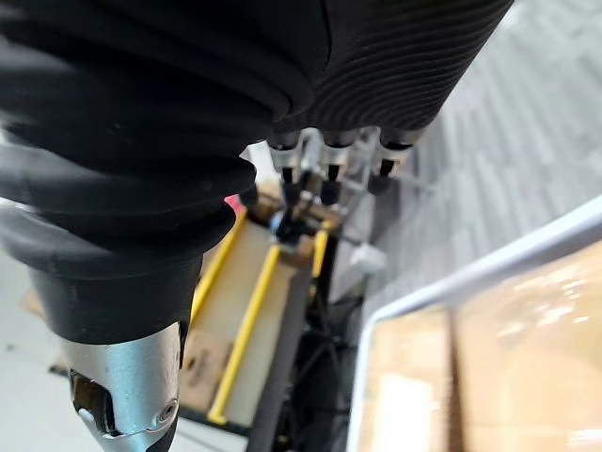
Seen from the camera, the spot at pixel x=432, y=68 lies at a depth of 6.1 cm.
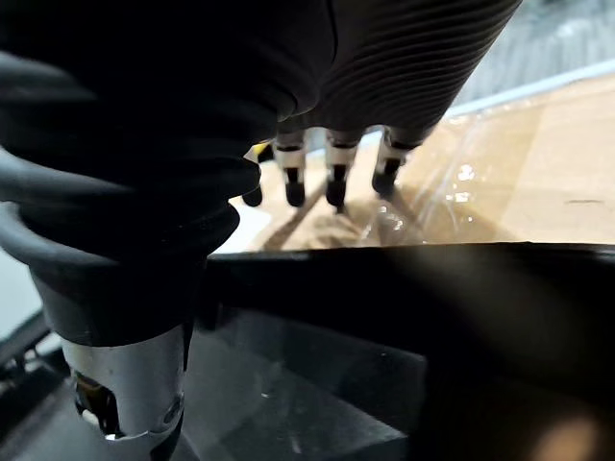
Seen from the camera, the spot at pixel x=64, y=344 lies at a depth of 6.2 cm.
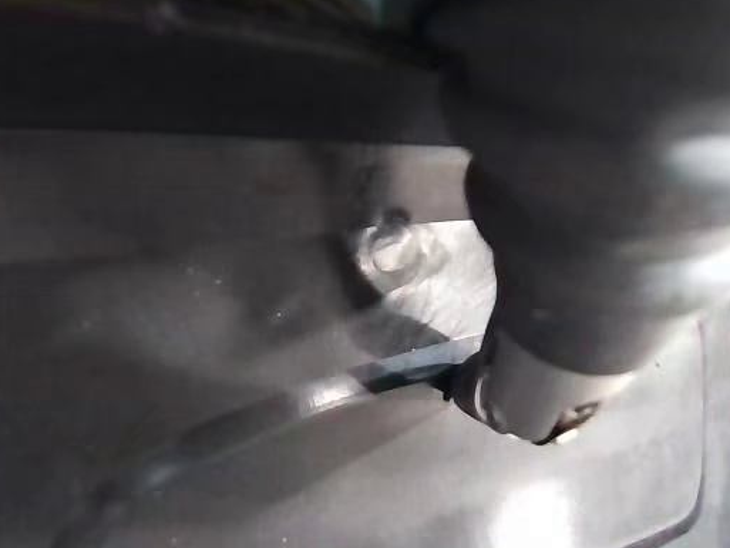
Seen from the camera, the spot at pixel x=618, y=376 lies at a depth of 6.8 cm.
